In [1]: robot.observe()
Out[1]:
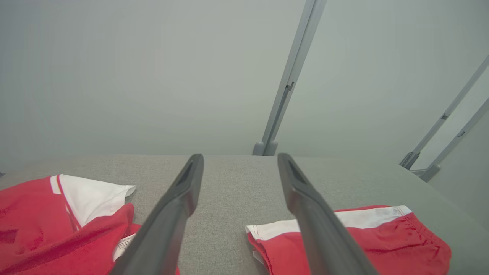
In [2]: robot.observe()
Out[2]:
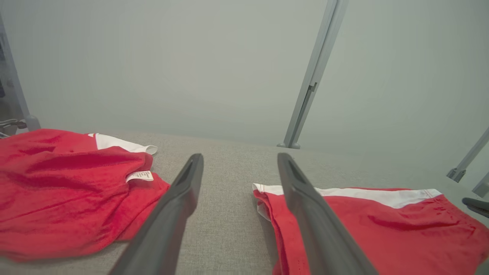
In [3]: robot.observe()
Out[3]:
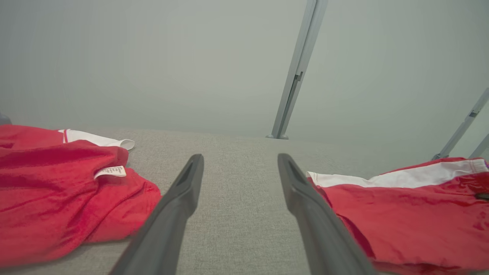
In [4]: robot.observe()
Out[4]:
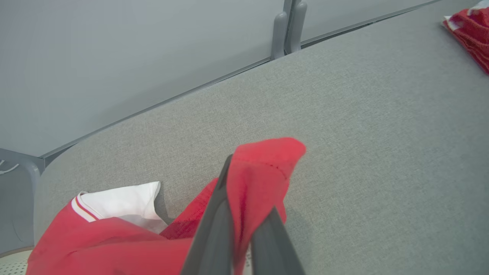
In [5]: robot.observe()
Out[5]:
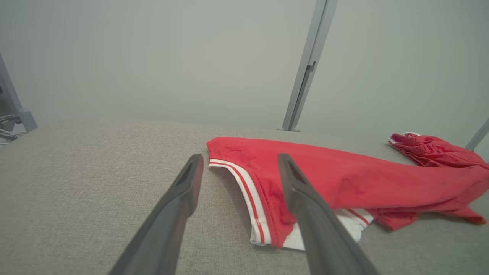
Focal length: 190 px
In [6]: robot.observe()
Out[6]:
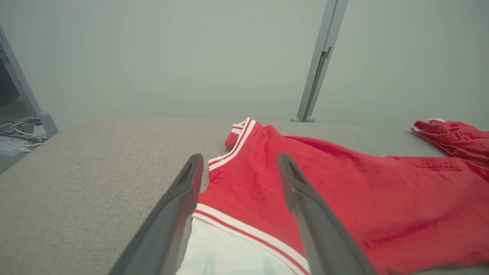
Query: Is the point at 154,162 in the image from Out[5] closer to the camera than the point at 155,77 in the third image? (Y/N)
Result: Y
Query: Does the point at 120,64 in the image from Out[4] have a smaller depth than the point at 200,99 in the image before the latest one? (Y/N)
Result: Y
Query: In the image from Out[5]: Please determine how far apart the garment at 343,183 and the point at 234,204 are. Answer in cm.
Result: About 12.7 centimetres
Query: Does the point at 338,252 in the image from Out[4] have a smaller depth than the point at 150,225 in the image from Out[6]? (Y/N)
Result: N
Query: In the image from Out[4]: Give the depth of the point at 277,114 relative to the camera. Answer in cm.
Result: About 29.7 centimetres
